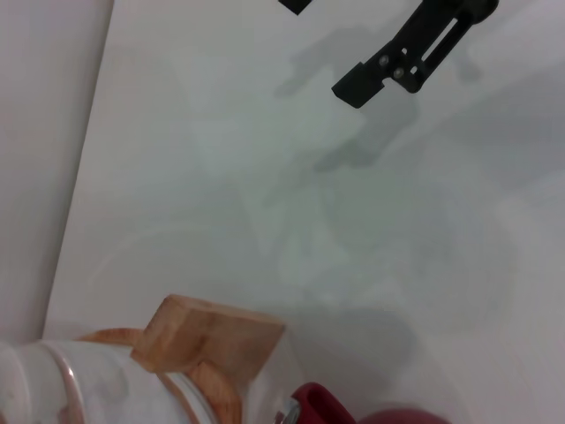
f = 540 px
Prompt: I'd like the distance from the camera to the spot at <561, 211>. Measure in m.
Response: 0.315

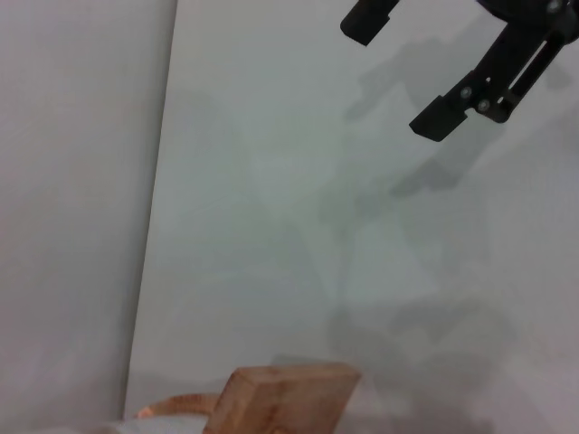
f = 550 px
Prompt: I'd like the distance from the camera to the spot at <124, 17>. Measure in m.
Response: 0.457

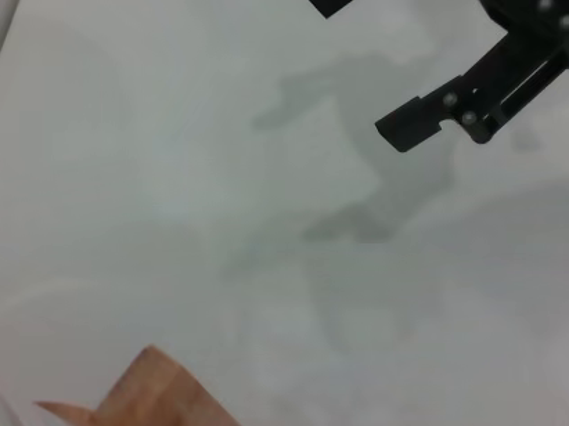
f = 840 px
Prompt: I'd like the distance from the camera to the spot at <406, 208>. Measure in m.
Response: 0.413

